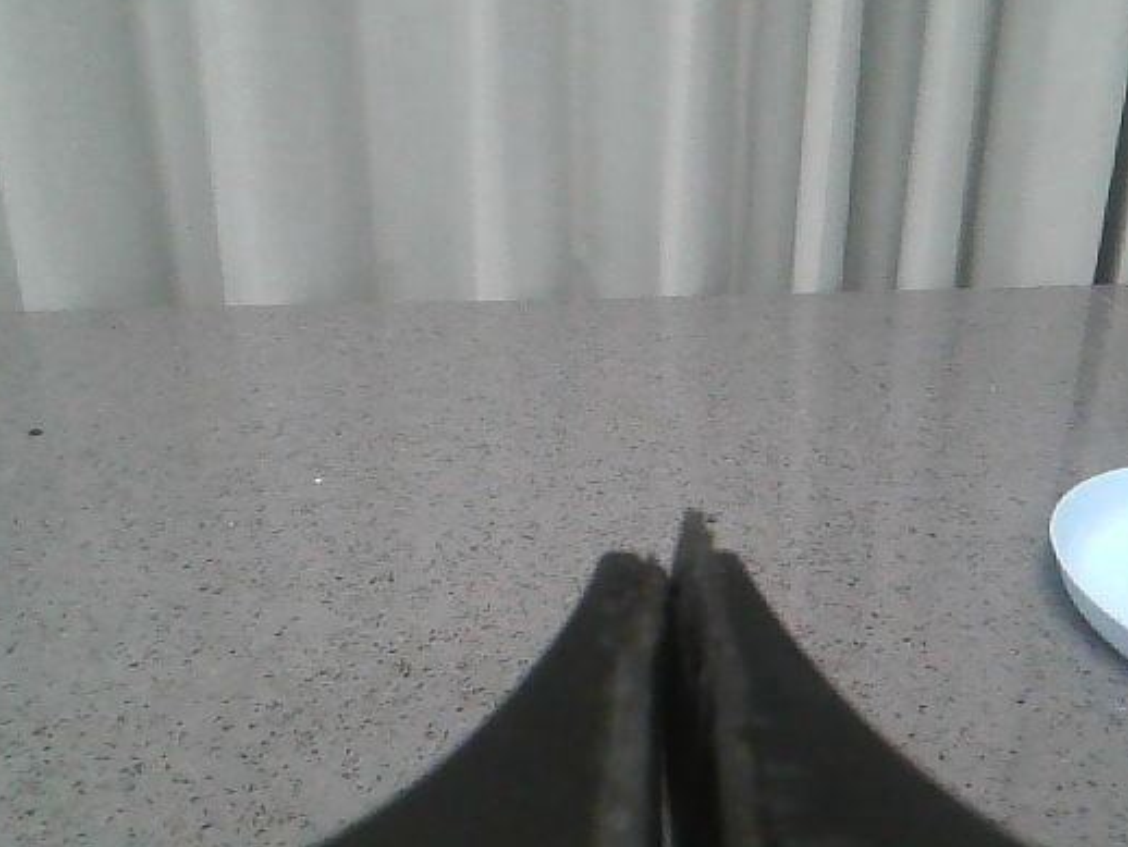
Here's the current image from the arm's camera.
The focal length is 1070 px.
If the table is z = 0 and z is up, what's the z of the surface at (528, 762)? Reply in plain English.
Relative to the table, the height of the surface at (528, 762) is 185mm.
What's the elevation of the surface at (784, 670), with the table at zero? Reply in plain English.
Relative to the table, the height of the surface at (784, 670) is 181mm.
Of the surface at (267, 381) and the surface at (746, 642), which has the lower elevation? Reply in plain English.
Of the surface at (267, 381) and the surface at (746, 642), the surface at (267, 381) is lower.
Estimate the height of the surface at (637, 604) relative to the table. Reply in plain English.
The surface at (637, 604) is 179mm above the table.
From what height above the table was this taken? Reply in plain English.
The camera is 238mm above the table.
